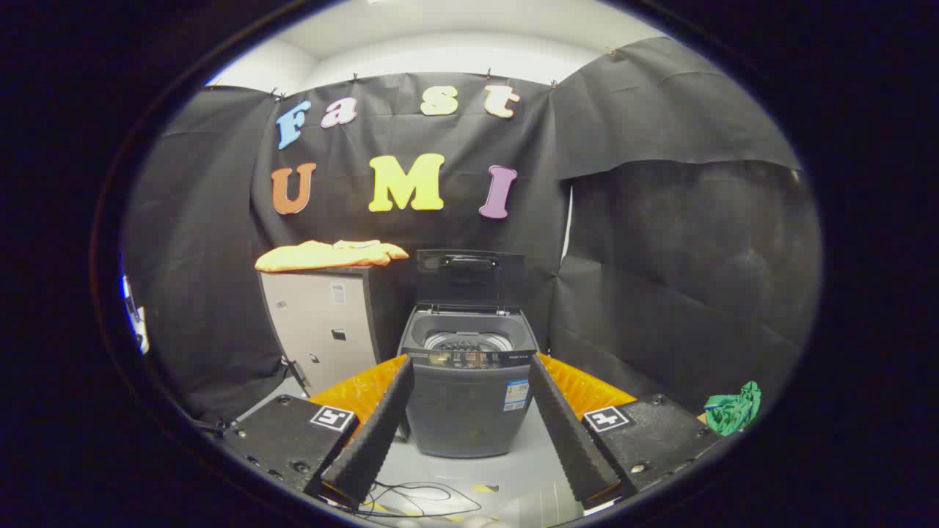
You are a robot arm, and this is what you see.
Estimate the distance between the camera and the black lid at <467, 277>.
81 cm
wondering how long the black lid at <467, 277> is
37 cm
